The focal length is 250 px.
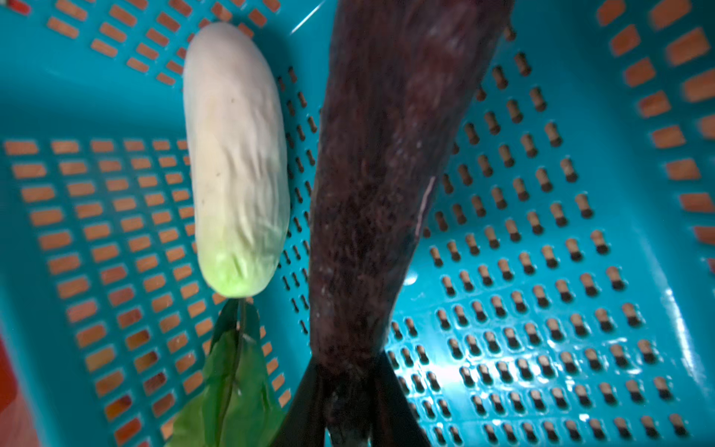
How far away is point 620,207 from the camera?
0.099m

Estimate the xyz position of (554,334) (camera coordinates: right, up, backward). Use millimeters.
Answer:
(95, -51, -115)

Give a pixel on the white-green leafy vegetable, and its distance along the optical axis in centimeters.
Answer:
(237,162), 12.0 centimeters

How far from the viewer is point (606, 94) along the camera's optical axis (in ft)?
0.307

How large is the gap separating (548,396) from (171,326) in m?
0.192

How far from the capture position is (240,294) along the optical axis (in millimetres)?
134

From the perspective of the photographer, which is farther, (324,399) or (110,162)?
(110,162)

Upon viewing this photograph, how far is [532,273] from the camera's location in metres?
0.115

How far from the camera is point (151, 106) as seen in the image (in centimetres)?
15.1

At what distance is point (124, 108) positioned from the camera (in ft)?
0.467

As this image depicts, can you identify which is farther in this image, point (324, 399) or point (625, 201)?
point (625, 201)

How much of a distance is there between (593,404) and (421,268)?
9.2cm

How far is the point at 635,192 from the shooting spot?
0.316 ft

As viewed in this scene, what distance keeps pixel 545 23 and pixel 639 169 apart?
0.063 meters

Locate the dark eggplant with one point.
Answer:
[386, 155]

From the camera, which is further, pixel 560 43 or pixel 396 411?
pixel 560 43

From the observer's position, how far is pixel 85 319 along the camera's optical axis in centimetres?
11.1

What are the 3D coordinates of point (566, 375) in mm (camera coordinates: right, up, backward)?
(100, -69, -116)
